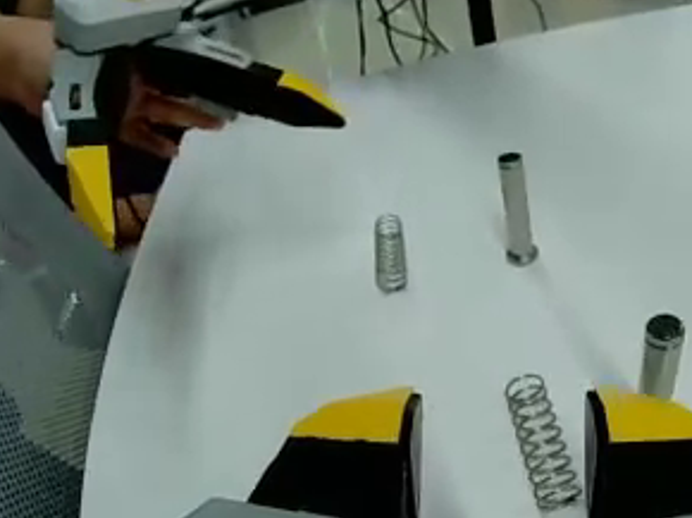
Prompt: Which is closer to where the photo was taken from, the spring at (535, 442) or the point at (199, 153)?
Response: The spring at (535, 442).

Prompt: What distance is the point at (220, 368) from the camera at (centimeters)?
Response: 24.3 centimeters.

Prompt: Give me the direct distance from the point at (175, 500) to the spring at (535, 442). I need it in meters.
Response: 0.145 meters.

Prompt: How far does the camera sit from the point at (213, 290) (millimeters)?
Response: 300 millimeters.

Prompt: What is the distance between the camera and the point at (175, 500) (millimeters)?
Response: 186 millimeters.

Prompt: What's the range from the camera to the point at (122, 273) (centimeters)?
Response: 34.6 centimeters.

